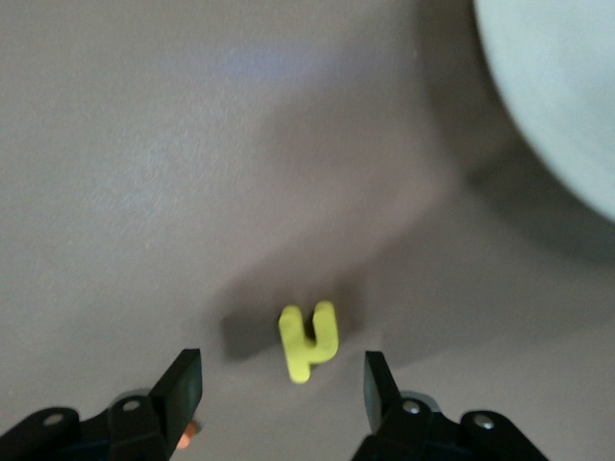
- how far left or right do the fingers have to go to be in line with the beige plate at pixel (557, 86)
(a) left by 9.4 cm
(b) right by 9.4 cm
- b
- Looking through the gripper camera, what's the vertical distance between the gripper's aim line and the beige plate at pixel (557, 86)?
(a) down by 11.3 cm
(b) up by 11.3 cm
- b
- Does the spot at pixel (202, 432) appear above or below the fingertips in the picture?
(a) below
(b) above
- a
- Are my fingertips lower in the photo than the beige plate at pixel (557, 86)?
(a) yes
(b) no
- a
